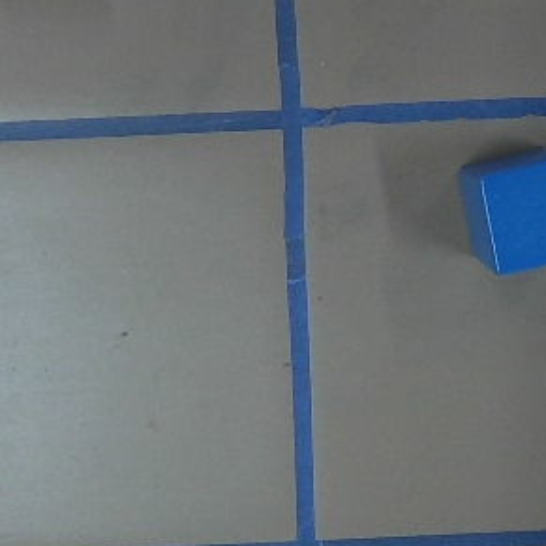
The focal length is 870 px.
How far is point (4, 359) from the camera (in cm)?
47.0
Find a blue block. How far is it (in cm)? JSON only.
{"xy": [530, 214], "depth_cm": 40.8}
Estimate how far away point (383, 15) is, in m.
0.439
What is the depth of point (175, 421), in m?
0.479
